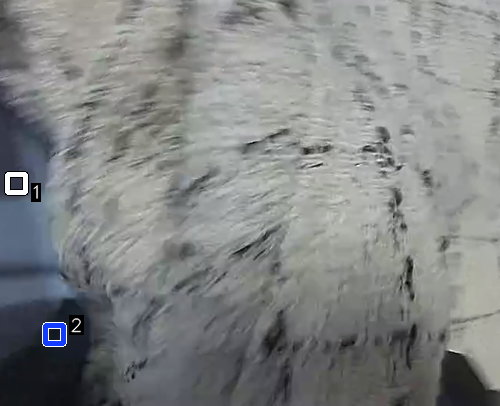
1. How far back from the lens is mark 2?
9.2cm.
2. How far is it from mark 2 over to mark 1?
4.5cm.
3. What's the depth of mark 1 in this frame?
11.4cm.
